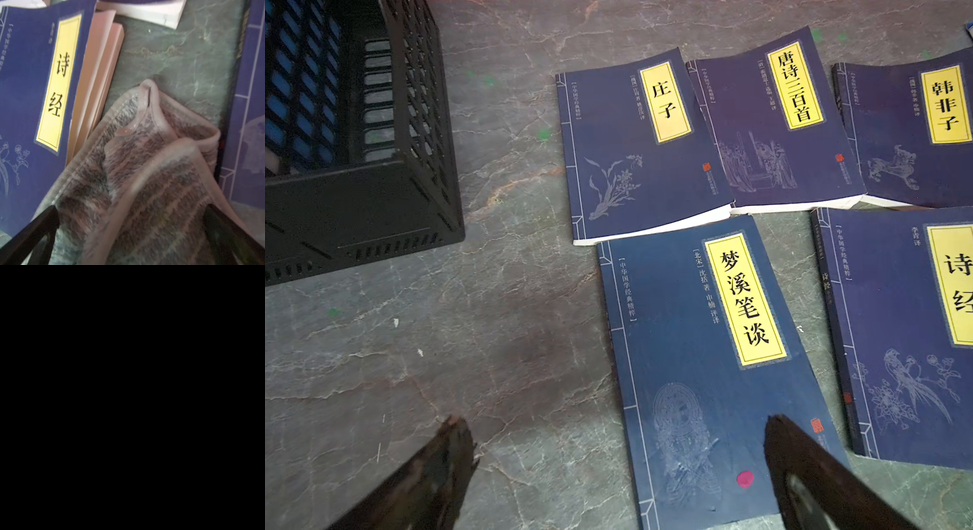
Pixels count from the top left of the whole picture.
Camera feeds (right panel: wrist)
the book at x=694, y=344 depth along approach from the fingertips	10.6cm
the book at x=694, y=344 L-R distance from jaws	right 5.5cm
